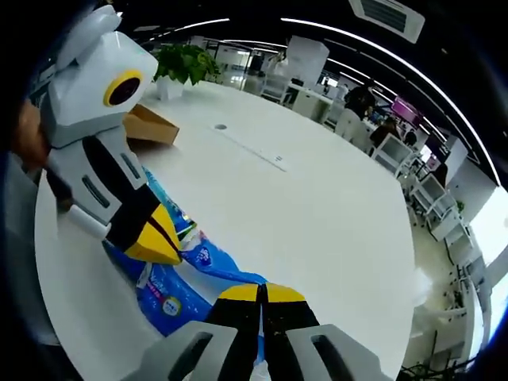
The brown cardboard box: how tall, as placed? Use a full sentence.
The brown cardboard box rises 10.3 centimeters from the table.
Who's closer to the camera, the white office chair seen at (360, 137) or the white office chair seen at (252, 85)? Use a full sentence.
Looking at the white office chair seen at (360, 137) and the white office chair seen at (252, 85), the camera sits closer to the white office chair seen at (360, 137).
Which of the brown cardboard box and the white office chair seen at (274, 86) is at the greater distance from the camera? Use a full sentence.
Comparing the white office chair seen at (274, 86) and the brown cardboard box, the more distant object is the white office chair.
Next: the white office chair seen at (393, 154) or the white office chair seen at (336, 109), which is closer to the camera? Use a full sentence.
Looking at the white office chair seen at (393, 154) and the white office chair seen at (336, 109), what sits nearer the lens is the white office chair seen at (393, 154).
